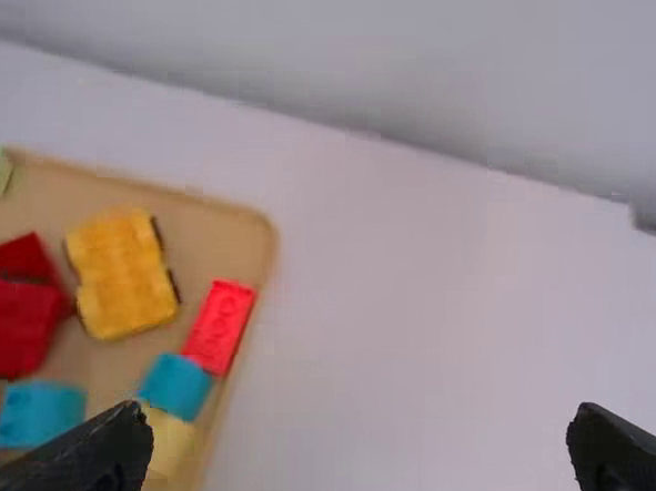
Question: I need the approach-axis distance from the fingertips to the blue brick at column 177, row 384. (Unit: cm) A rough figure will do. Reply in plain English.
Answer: The approach-axis offset between the TCP and the blue brick at column 177, row 384 is 14 cm.

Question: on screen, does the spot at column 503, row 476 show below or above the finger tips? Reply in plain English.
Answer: The spot at column 503, row 476 appears below the finger tips in the picture.

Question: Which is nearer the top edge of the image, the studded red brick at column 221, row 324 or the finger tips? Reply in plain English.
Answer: The studded red brick at column 221, row 324 is nearer the top of the image than the finger tips.

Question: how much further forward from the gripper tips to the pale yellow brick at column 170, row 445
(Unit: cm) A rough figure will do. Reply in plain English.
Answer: Counting only the direction the gripper points, the pale yellow brick at column 170, row 445 is ahead of the jaw tips by 12 cm.

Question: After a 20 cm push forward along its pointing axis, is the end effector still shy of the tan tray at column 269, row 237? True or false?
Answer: True.

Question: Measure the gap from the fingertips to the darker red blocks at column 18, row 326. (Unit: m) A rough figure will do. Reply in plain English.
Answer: Distance from the claw tips to the darker red blocks at column 18, row 326 is estimated at 0.28 m.

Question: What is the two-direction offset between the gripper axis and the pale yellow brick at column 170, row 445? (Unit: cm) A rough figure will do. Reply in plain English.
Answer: The alignment correction needed for the pale yellow brick at column 170, row 445 in the gripper frame is 11 cm to the left and 14 cm down.

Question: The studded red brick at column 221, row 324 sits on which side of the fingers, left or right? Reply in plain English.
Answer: The lateral correction needed for the studded red brick at column 221, row 324 is to the left.

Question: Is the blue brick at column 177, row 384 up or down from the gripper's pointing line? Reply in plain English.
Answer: For pointing at the blue brick at column 177, row 384, the required vertical shift in the gripper frame is down.

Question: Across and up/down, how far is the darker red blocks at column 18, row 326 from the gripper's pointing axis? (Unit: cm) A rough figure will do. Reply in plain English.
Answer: To center the darker red blocks at column 18, row 326 on the tool axis, the gripper moves 21 cm to the left and 8 cm down.

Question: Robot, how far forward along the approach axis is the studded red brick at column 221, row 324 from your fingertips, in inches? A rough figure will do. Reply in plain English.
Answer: The along-axis distance from the fingertips to the studded red brick at column 221, row 324 works out to 8 in.

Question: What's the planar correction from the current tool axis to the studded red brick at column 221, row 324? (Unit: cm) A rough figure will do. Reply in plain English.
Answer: The sideways and vertical offset from the gripper's axis to the studded red brick at column 221, row 324 is 10 cm to the left and 10 cm down.

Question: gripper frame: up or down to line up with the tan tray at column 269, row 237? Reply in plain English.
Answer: To aim directly at the tan tray at column 269, row 237, the end effector must shift, in its own frame, down.

